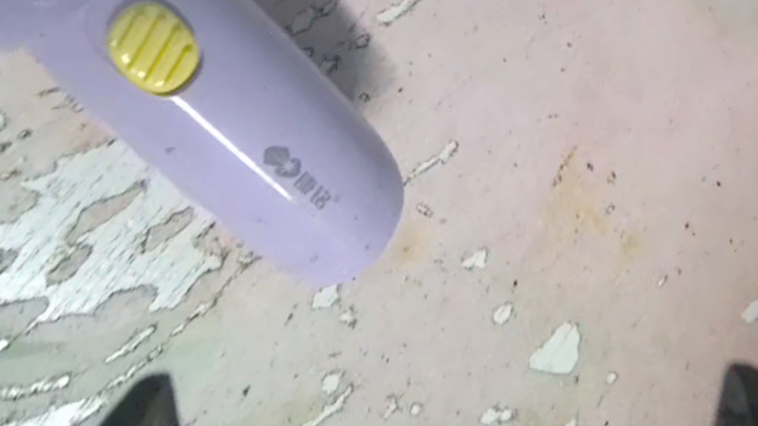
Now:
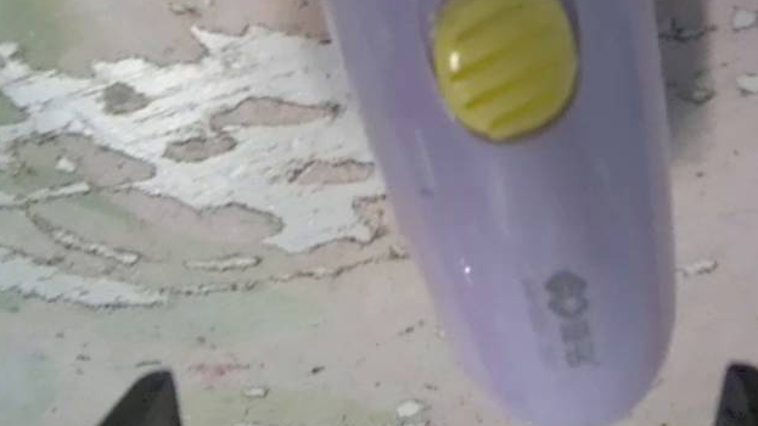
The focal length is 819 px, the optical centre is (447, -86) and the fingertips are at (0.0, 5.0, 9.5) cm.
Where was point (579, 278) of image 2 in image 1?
[283, 147]
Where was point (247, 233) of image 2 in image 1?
[135, 309]
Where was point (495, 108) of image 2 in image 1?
[162, 70]
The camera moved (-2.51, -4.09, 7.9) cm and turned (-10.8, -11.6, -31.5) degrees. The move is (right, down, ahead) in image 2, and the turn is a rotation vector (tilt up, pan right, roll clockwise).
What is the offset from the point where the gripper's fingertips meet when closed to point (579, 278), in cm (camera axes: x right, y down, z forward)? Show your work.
Match in image 1: (283, 147)
Lens distortion: small
Without the rotation = (283, 147) rotated by (10.8, 11.6, 31.5) degrees = (394, -80)
Disparity in y = -80 - 278 = -358 px
Pixels from centre = -80 - (-86) = 6 px
Depth = (focal length × move down - pixels from centre × move ahead) / disparity = (819 × (-4.09) - 6 × 7.9) / (-358) = (-3349.71 - 47.4) / (-358) = -3397.11 / (-358) = 9.5 cm
Right of the camera ≈ 1.5 cm
Down from the camera ≈ 3.9 cm
From the fingertips = (right, down, depth) - fingertips = (1.5, 3.9, 9.5) - (0.0, 5.0, 9.5) = (1.5, -1.1, 0.0) cm
Between the fingers? yes
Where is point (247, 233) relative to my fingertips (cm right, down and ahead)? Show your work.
Match in image 1: (135, 309)
Lens distortion: small
Without the rotation = (135, 309) rotated by (10.8, 11.6, 31.5) degrees = (217, -30)
Disparity in y = -30 - 233 = -263 px
Pixels from centre = -30 - (-86) = 56 px
Depth = (focal length × move down - pixels from centre × move ahead) / disparity = (819 × (-4.09) - 56 × 7.9) / (-263) = (-3349.71 - 442.4) / (-263) = -3792.11 / (-263) = 14.4 cm
Right of the camera ≈ -3.5 cm
Down from the camera ≈ 5.2 cm
From the fingertips = (right, down, depth) - fingertips = (-3.5, 5.2, 14.4) - (0.0, 5.0, 9.5) = (-3.5, 0.2, 4.9) cm
Between the fingers? no
